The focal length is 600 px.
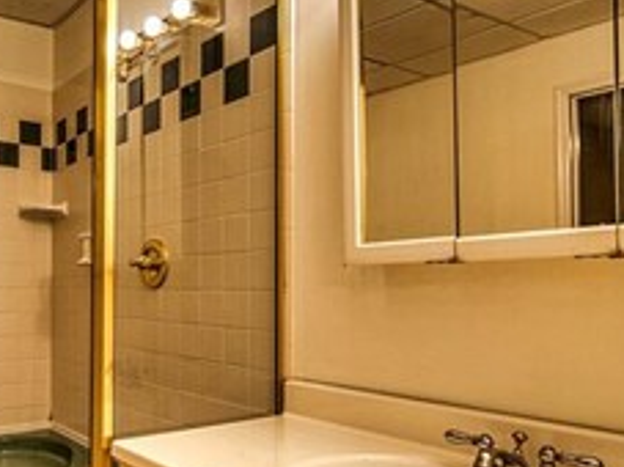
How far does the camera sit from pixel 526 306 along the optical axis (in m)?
1.21

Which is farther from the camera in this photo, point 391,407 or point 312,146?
point 312,146

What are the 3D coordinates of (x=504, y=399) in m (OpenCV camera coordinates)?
(0.31, 0.31, 1.21)

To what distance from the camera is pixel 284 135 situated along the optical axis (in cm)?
163

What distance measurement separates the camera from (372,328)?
1408 millimetres

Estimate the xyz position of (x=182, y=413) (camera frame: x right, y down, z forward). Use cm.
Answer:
(-33, 45, 143)

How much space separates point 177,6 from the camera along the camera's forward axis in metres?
1.74

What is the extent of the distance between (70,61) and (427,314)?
148 centimetres

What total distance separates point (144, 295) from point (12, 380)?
99 centimetres

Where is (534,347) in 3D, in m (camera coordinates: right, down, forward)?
(0.35, 0.21, 1.19)

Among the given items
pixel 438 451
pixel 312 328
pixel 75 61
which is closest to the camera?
pixel 438 451

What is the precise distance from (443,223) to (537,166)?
0.59 ft

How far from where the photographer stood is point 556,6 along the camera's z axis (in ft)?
3.92

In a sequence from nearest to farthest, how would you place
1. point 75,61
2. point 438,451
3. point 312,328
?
point 438,451 → point 312,328 → point 75,61

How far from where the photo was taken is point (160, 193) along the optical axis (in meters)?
1.58

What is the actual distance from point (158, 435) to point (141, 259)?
0.45 m

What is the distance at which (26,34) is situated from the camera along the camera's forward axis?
89.3 inches

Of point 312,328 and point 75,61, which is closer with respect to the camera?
point 312,328

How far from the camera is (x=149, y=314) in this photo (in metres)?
1.47

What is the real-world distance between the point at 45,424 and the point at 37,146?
1078 mm

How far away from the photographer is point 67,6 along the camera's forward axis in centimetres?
205

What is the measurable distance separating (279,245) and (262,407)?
420 mm

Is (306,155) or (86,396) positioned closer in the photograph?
(86,396)
